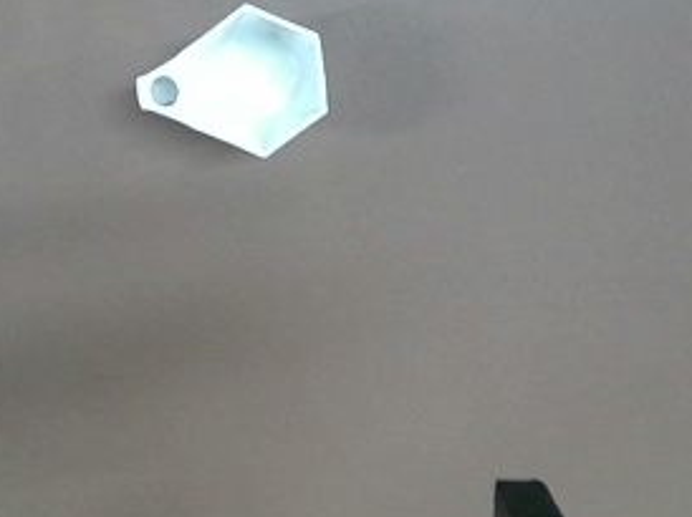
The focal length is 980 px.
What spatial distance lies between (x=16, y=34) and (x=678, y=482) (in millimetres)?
554

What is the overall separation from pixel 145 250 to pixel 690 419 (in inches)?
15.64

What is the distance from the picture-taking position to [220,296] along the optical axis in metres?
0.674

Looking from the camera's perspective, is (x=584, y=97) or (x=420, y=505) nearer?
(x=584, y=97)

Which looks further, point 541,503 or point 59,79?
point 59,79

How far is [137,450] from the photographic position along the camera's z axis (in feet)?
2.290

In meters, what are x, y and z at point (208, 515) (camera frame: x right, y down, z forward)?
(-0.099, 0.181, 0.713)

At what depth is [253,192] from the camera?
0.658 metres

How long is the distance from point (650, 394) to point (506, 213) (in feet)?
0.544

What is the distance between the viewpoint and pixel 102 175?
0.648 metres

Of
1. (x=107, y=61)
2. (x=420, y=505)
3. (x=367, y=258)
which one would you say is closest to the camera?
(x=107, y=61)

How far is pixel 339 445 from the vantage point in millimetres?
706

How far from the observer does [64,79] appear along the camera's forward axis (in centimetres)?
63.0

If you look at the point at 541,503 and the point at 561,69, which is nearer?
the point at 541,503

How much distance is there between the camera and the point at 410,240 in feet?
2.206

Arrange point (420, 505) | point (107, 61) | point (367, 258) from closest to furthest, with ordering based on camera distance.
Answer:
point (107, 61) < point (367, 258) < point (420, 505)

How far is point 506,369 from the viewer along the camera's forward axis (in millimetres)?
699

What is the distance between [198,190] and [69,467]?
22.0 centimetres

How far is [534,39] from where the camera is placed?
642 millimetres

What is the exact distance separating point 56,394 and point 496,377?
1.004ft

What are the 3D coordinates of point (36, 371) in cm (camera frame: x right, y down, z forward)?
(-21.6, 7.9, 67.9)

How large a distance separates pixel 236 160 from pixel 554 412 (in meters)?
0.283

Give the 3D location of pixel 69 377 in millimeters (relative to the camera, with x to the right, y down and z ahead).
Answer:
(-193, 82, 682)
